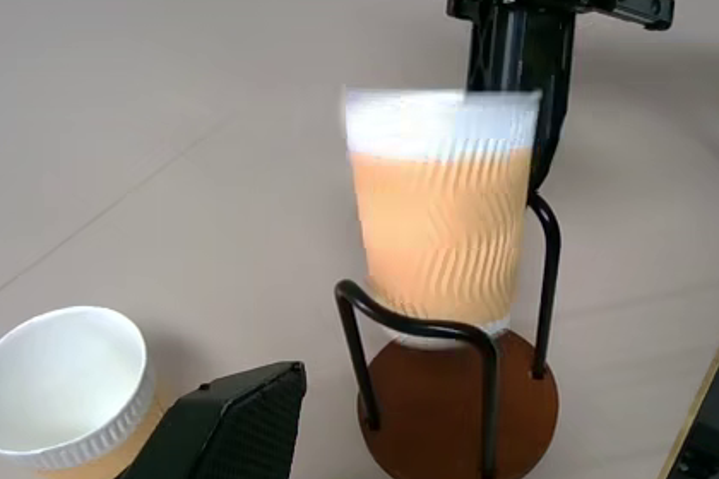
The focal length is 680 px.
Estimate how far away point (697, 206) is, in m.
0.440
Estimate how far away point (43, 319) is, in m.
0.301
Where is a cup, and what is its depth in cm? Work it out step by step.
Pixel: (62, 399)
Edge pixels: (26, 466), (111, 310)
Size in the image = sqrt((111 - 26)**2 + (466 - 310)**2) = 178 px
Real size ~ 7.4 cm
Depth = focal length * real size / size in the image = 680 * 7.4 / 178 = 28.3 cm
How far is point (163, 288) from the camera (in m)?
0.421
